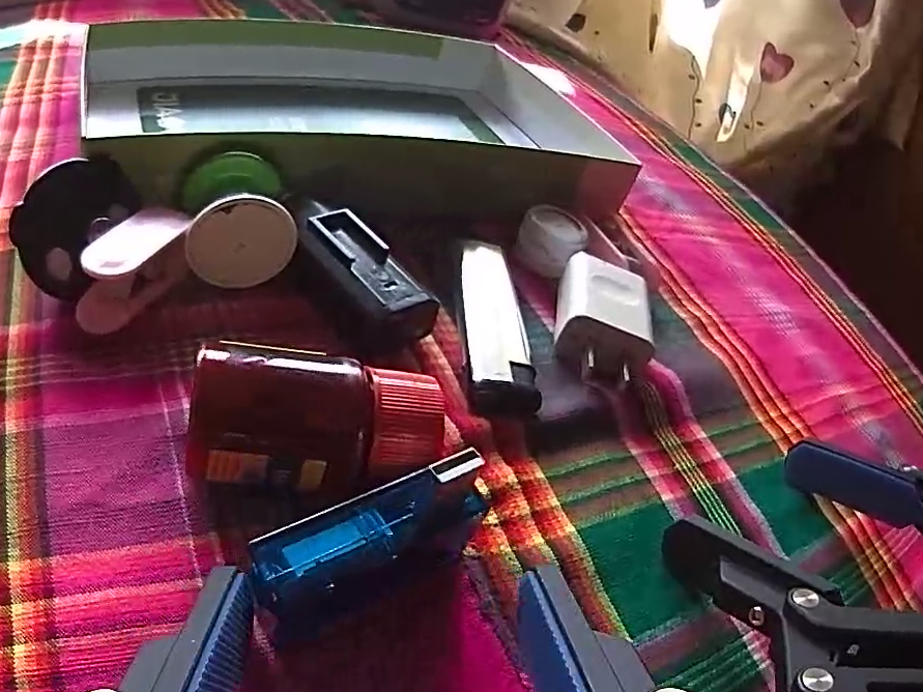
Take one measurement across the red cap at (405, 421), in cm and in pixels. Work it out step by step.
Physical size ≈ 1.7 cm
Opposite edges: (373, 422), (445, 421)
Size in pixels = √((445 - 373)² + (422 - 421)²) = 72 px
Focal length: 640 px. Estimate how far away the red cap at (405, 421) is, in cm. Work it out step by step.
Depth = focal length · physical size / size in pixels = 640 · 1.7 / 72 = 15.1 cm
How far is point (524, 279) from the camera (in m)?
0.240
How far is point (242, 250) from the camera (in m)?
0.185
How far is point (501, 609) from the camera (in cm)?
14.4
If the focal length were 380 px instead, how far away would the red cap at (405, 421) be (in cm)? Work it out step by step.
Depth = focal length · physical size / size in pixels = 380 · 1.7 / 72 = 9.0 cm
